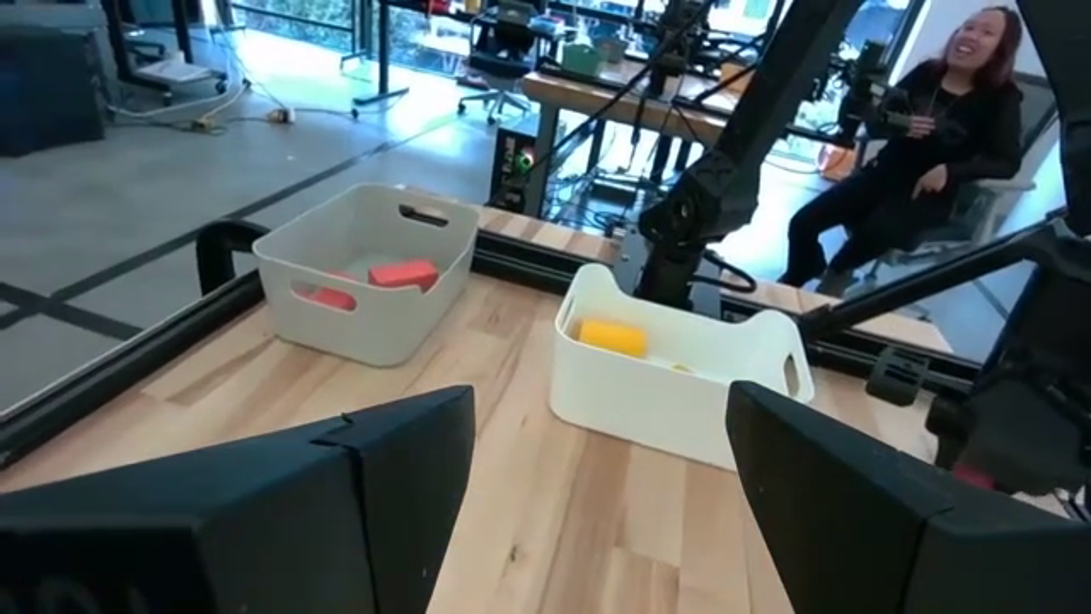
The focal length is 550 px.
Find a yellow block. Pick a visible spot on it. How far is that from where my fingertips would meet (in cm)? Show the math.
Where the fingertips would meet: pixel (602, 409), depth ≈ 11.0 cm
Yellow block: pixel (604, 330), depth ≈ 52.4 cm
Ahead = object depth - fingertip depth = 52.4 - 11.0 = 41.4 cm
Right of the fingertips ≈ 4.0 cm
Down from the fingertips ≈ -0.3 cm
Total distance = sqrt(ahead^2 + right^2 + down^2) = sqrt(41.4^2 + 4.0^2 + (-0.3)^2) = 41.6 cm
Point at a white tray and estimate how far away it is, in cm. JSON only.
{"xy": [623, 394], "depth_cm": 42.0}
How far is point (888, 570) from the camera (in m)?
0.06
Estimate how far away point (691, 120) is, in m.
1.78
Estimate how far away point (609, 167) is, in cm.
322.5
